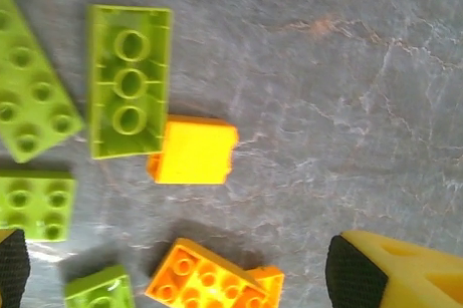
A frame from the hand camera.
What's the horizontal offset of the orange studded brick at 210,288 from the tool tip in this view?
Right: 1.8 cm.
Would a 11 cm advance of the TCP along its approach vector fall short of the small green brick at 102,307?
No.
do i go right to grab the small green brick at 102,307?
No.
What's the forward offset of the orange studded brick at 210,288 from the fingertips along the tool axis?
7.7 cm.
